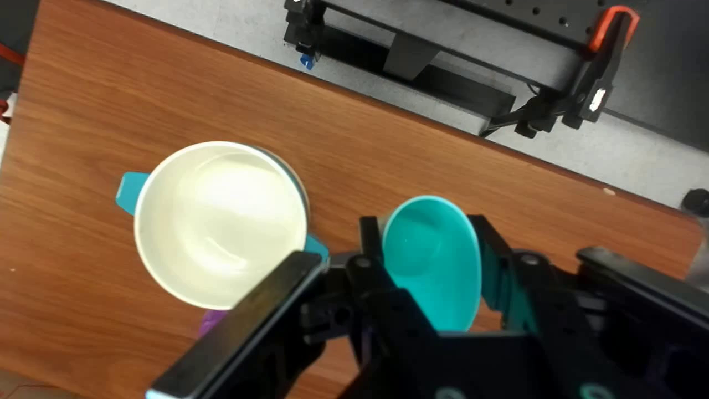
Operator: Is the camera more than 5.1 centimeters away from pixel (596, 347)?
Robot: Yes
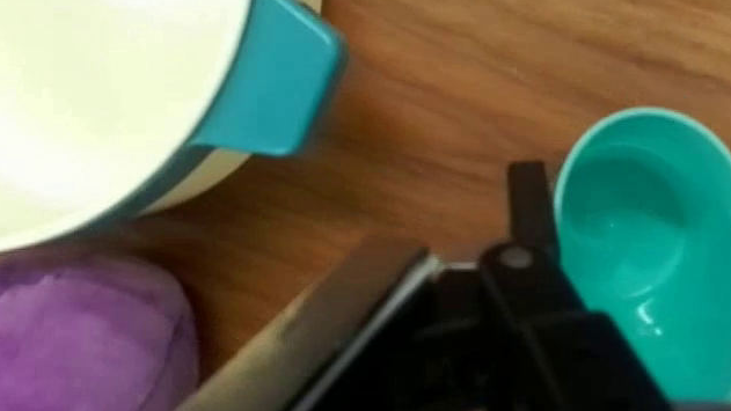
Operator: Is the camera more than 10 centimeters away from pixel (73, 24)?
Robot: Yes
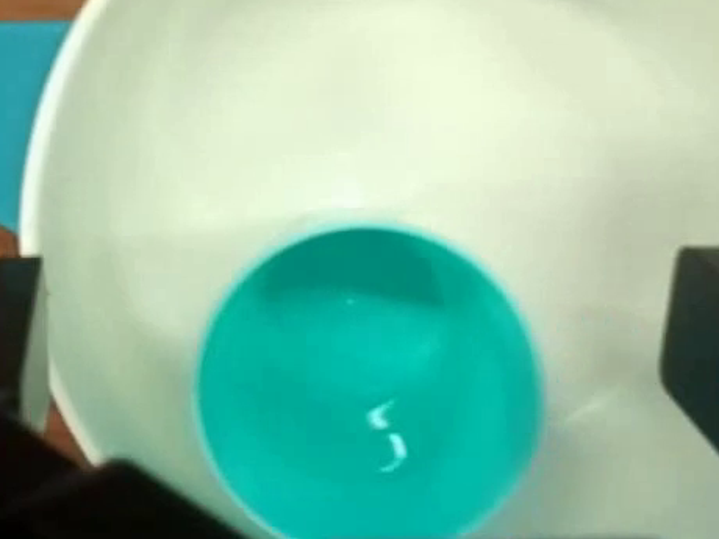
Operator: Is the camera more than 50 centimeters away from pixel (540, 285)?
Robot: No
